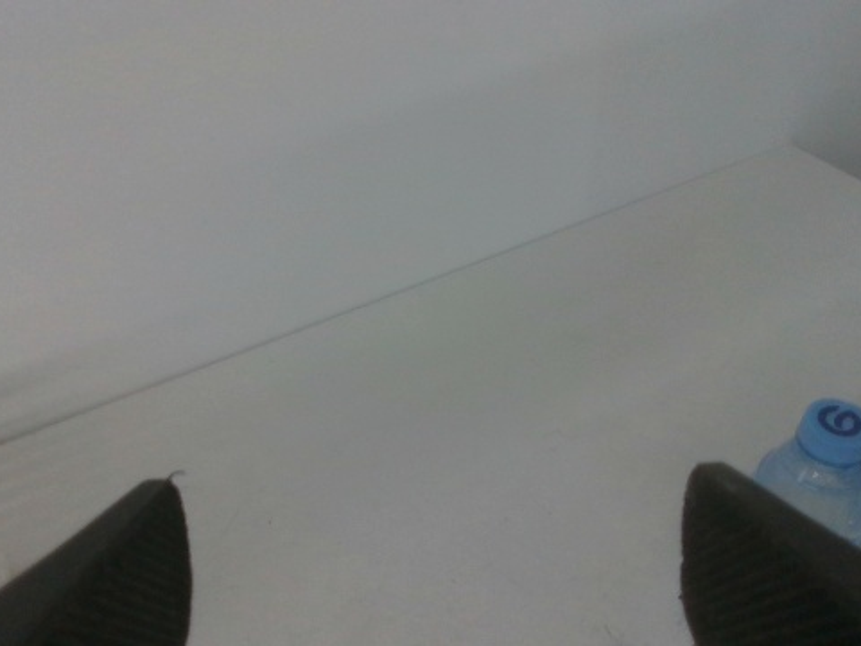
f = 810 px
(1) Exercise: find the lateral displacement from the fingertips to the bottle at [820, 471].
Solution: Right: 21.8 cm
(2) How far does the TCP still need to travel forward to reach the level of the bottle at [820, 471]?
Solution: About 27.7 cm
